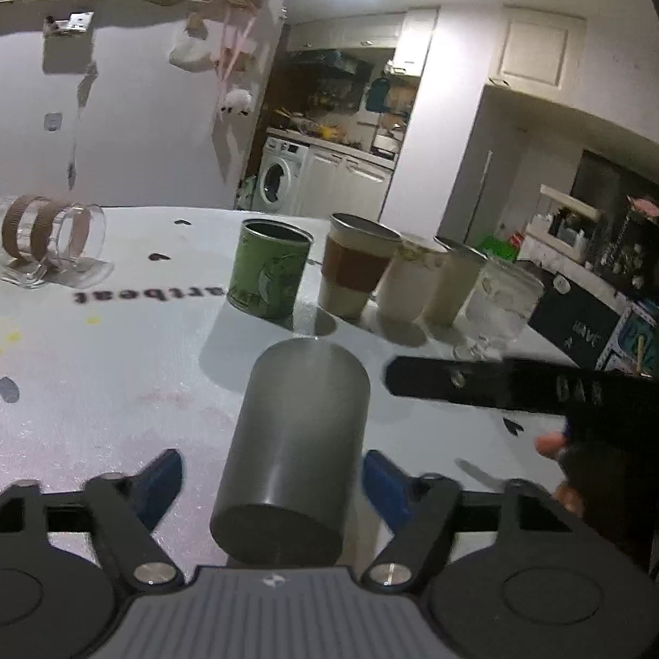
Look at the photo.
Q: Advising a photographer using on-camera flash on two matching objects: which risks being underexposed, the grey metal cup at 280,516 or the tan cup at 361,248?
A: The tan cup
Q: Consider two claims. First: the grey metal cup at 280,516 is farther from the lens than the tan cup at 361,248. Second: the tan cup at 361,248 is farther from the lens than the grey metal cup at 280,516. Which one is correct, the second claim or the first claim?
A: The second claim
